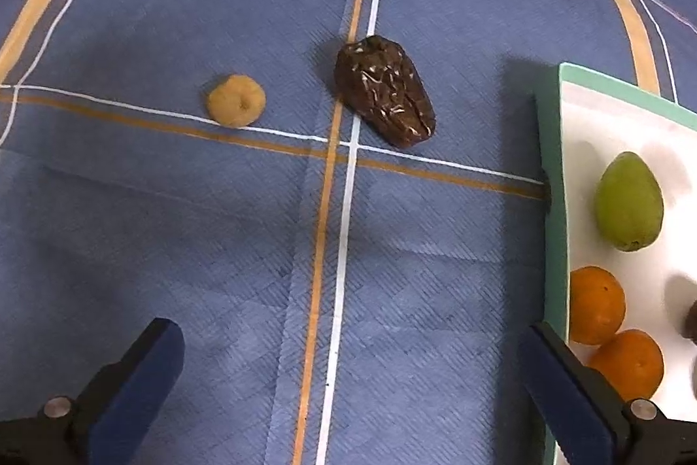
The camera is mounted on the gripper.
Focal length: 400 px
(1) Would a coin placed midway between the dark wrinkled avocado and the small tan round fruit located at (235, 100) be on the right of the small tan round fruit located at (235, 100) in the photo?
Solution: Yes
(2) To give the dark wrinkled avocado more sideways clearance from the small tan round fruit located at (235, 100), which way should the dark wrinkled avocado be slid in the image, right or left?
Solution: Right
